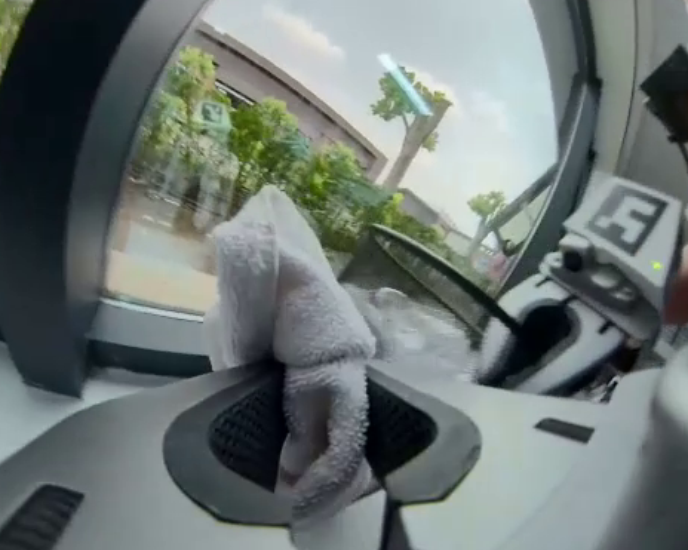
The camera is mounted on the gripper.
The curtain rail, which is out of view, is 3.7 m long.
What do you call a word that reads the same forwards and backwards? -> A palindrome
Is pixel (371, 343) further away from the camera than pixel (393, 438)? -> yes
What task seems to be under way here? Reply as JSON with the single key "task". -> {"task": "wiping a window with a cloth"}
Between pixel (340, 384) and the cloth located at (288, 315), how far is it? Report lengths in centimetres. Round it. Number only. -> 4
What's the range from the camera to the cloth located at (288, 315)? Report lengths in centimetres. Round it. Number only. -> 10
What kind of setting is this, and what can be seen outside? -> It is indoors beside a large window, with green trees and a building outside.
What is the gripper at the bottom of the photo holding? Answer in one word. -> Cloth
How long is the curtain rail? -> 3.7 m
